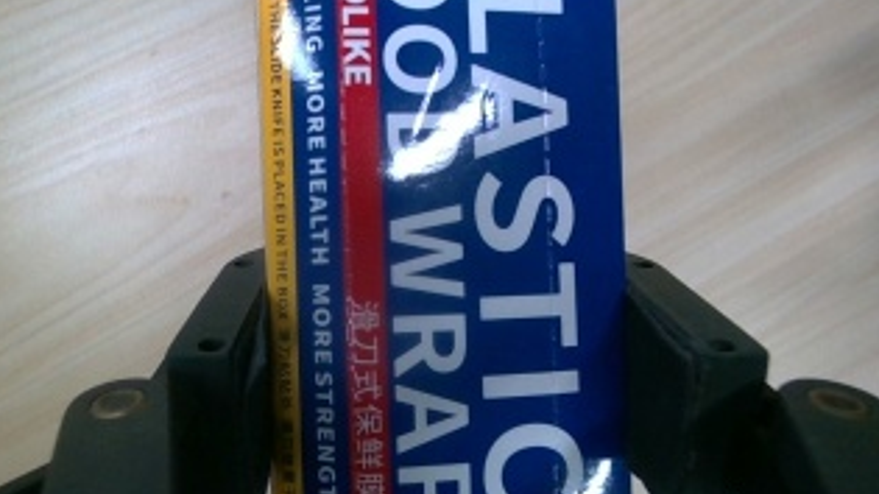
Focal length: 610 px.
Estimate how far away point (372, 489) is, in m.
0.08
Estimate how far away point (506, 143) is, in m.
0.09
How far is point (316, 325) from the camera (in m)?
0.08
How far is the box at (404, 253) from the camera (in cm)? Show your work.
Physical size ≈ 5.1 cm
Endpoints: (267, 257), (622, 247)
Size in the image = √((622 - 267)² + (257 - 247)²) = 355 px
Depth = focal length × physical size / size in the image = 610 × 5.1 / 355 = 8.8 cm
